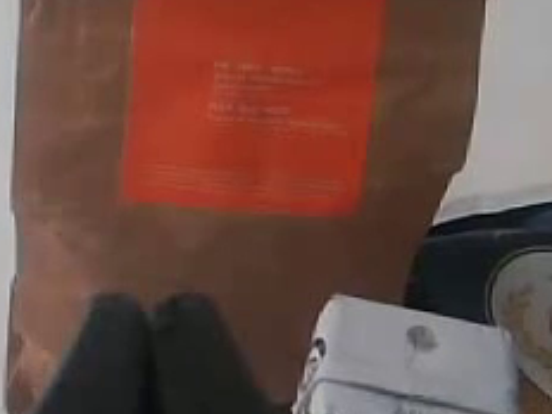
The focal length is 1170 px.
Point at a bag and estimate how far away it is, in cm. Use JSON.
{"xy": [246, 86], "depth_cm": 30.8}
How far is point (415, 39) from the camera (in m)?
0.306
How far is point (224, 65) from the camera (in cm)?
30.6
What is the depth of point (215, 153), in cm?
31.3
